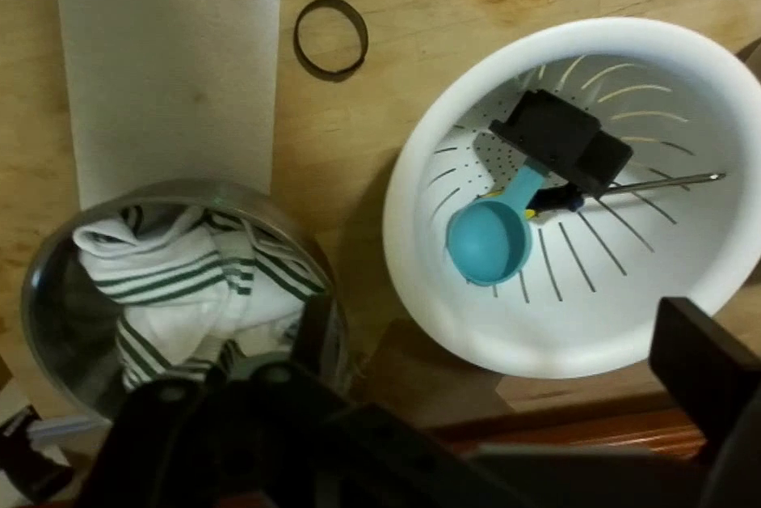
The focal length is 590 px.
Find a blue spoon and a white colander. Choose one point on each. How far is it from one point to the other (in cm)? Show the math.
Blue spoon: pixel (489, 227), depth ~ 50.4 cm
White colander: pixel (664, 242), depth ~ 48.3 cm
Gap in the image plane ~ 13.9 cm
Depth gap = 50.4 - 48.3 = 2.1 cm
Total distance = sqrt(gap in the image plane**2 + depth gap**2) = sqrt(13.9**2 + 2.1**2) = 14.1 cm
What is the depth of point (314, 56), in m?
0.501
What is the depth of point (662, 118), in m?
0.462
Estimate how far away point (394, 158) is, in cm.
54.3
